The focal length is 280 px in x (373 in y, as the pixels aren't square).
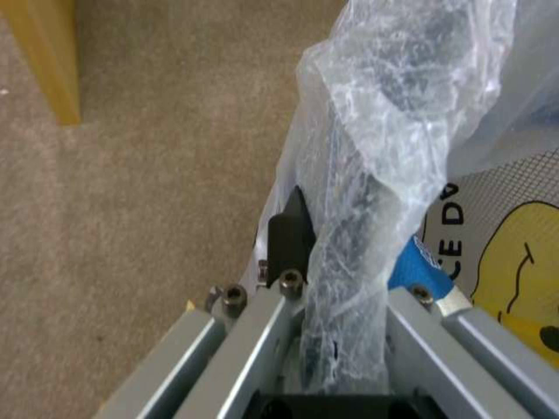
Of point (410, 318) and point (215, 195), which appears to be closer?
point (410, 318)

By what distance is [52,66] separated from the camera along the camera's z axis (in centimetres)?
30.5

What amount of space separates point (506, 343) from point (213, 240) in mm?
339

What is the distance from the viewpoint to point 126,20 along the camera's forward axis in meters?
0.44

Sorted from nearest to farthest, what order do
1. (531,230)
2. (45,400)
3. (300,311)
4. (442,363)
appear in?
1. (442,363)
2. (300,311)
3. (531,230)
4. (45,400)

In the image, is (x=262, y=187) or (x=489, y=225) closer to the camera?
(x=489, y=225)

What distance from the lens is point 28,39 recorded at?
10.86 inches

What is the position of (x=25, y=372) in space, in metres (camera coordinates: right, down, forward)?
(-0.263, 0.125, 0.291)

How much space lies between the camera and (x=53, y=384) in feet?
0.97

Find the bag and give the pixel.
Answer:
(373, 192)

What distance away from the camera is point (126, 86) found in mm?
410

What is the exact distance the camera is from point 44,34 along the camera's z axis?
0.29m

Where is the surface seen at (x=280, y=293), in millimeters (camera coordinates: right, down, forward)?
(1, 21, 100)

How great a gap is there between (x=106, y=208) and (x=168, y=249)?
0.09 m

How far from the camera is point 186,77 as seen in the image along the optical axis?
1.434 feet

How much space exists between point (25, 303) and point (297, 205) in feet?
1.14

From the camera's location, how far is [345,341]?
0.09 m

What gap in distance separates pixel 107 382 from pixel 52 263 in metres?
0.12
